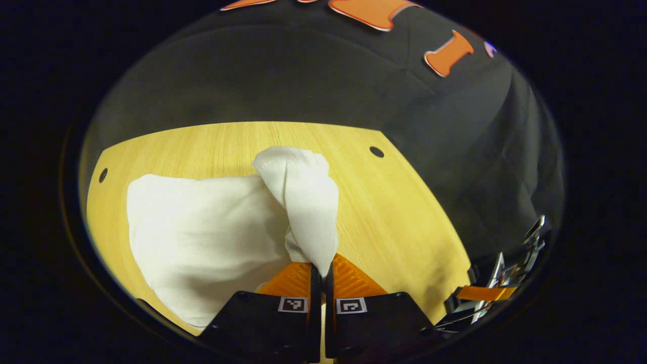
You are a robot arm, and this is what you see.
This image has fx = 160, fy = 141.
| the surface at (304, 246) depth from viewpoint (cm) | 10 |
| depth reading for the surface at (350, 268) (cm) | 11 |
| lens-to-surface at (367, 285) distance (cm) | 8 |
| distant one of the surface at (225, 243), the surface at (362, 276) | surface at (225, 243) |
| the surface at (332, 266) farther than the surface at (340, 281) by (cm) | 2 |
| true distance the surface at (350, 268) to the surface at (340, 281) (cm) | 2 |
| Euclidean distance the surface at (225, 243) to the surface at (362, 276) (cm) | 13 |
